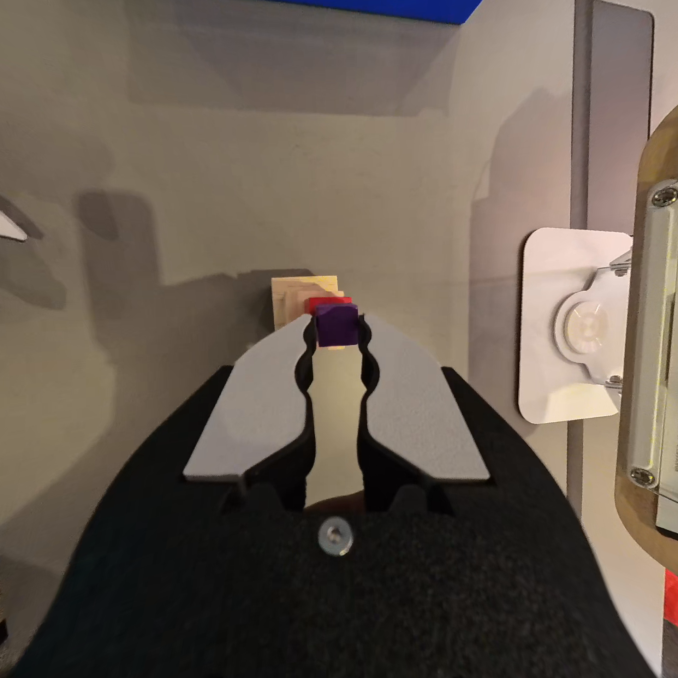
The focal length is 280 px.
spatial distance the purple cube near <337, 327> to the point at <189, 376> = 17.6 centimetres
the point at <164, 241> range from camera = 24.1 centimetres
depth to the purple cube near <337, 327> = 14.3 centimetres
